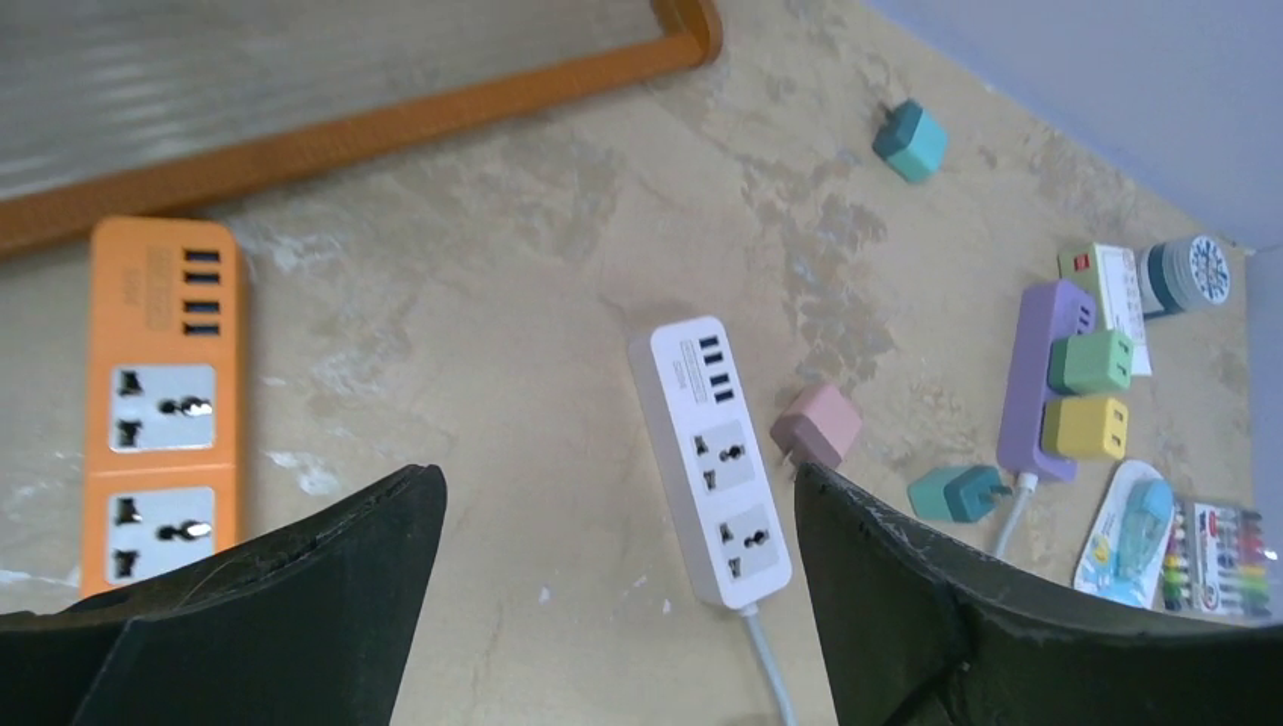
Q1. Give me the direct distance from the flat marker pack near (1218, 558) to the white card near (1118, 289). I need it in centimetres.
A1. around 26.6 centimetres

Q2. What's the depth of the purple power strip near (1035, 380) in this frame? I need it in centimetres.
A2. around 49.2 centimetres

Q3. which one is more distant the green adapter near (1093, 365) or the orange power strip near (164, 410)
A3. the green adapter

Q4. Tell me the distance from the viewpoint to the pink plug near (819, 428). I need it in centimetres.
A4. around 39.3 centimetres

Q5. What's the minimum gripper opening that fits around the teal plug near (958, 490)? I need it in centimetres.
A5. around 3.7 centimetres

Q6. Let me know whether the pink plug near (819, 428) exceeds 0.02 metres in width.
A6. yes

